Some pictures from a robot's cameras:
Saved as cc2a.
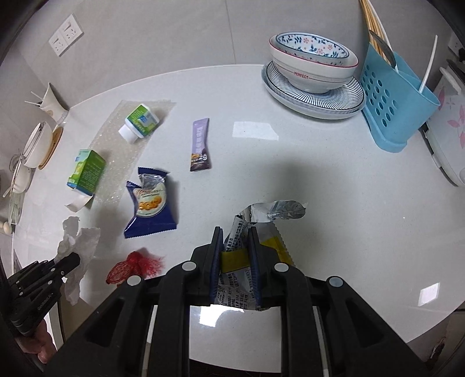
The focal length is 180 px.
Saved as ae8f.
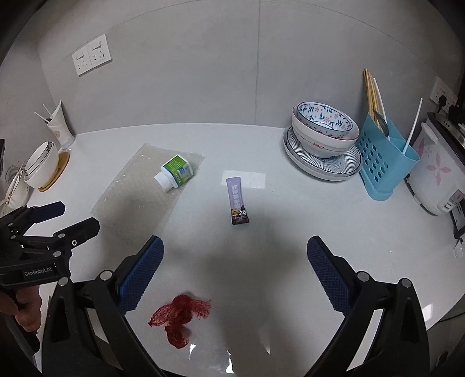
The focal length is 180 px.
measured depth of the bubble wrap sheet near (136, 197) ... 32 centimetres
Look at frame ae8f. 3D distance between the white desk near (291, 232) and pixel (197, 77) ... 39 centimetres
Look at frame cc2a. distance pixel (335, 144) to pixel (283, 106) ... 11 centimetres
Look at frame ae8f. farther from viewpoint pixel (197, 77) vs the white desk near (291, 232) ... pixel (197, 77)
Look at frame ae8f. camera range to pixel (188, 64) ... 33 centimetres
